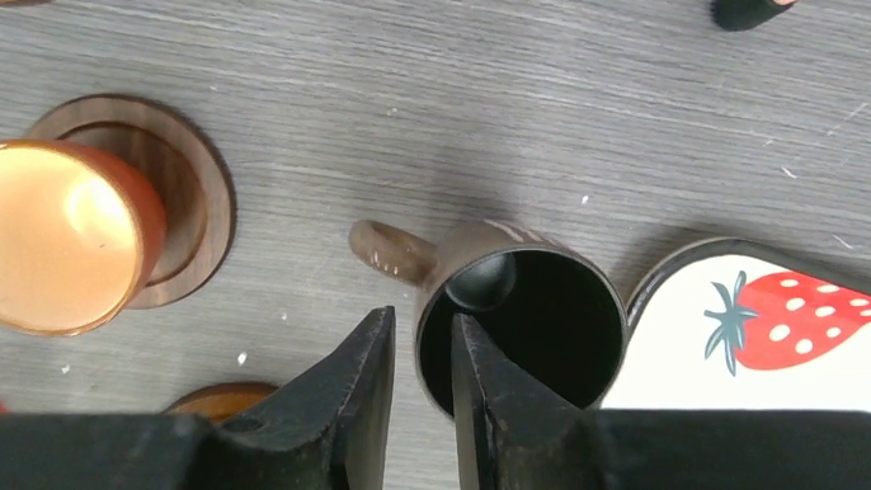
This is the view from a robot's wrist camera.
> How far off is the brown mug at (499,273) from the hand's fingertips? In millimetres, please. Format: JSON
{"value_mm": 99}
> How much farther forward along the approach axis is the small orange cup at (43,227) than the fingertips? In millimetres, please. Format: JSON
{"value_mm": 36}
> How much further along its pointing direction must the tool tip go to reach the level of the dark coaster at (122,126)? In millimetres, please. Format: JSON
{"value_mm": 97}
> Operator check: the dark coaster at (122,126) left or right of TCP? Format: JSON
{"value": "left"}
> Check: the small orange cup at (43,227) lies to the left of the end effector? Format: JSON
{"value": true}
